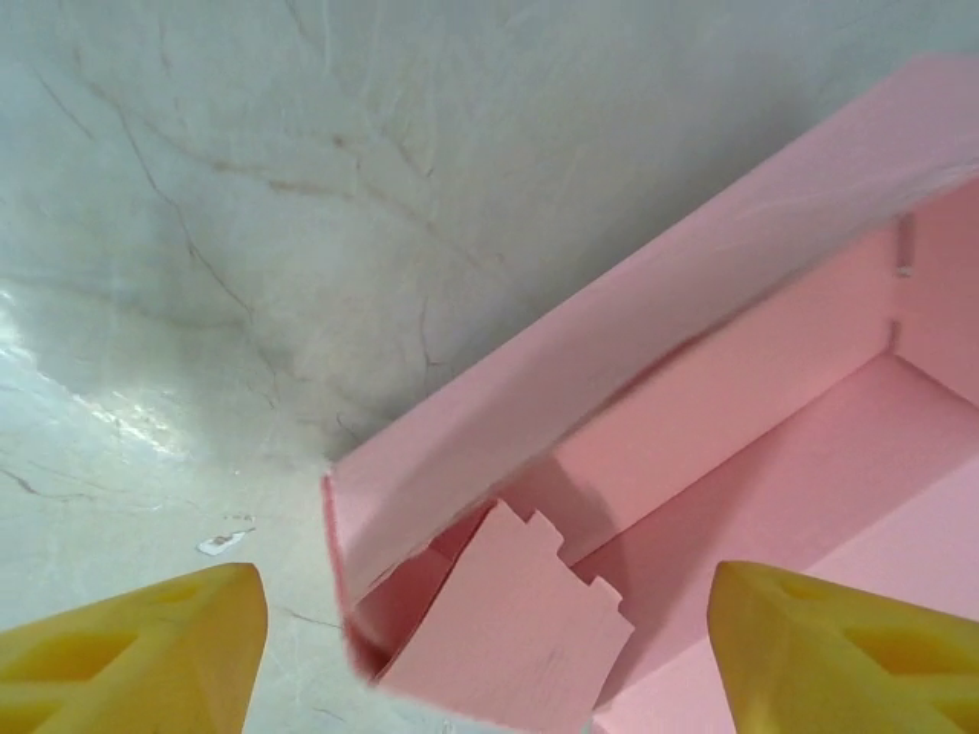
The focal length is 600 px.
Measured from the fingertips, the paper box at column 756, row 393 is 11 cm away.
